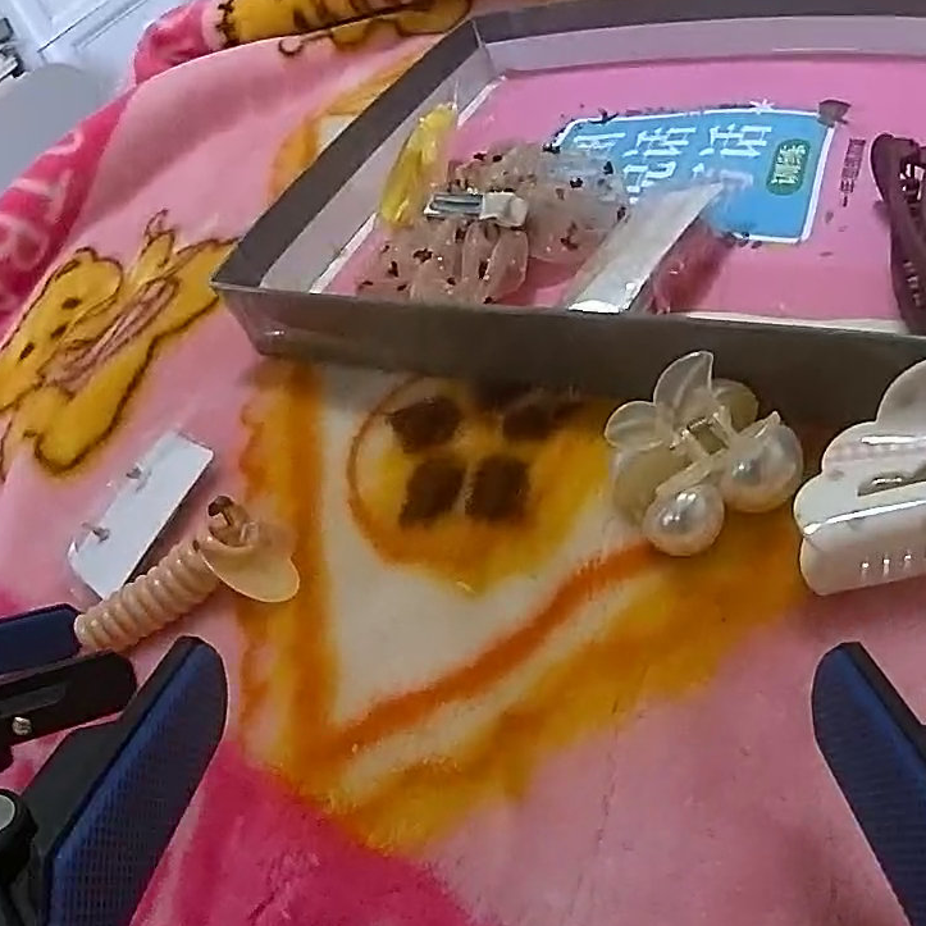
Prompt: how wide would u say the pearl clip is
Tell me briefly.
Response: Around 1.7 inches, I'd say.

Prompt: Which of these two is further from the camera: the pink cartoon blanket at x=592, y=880, the shallow grey cardboard box? Answer in a sentence.
Response: The shallow grey cardboard box is the farther one.

Prompt: need distance the shallow grey cardboard box at x=656, y=355 to the pink cartoon blanket
Tell me briefly.
Response: 5.0 inches

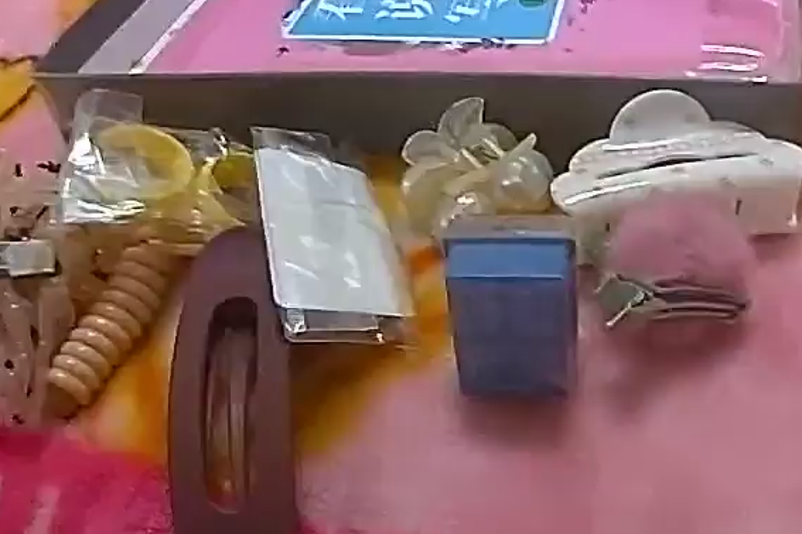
Prompt: how wide would u say the small blue box at x=512, y=307 is
Tell me briefly.
Response: Around 1.2 inches, I'd say.

Prompt: Which of these two is further from the camera: the shallow grey box at x=170, y=76, the brown oval clip at x=234, y=434? Answer in a sentence.
Response: The shallow grey box is the farther one.

Prompt: need distance the pink fuzzy clip at x=679, y=271 to the brown oval clip at x=234, y=434
Tell me briefly.
Response: 4.8 inches

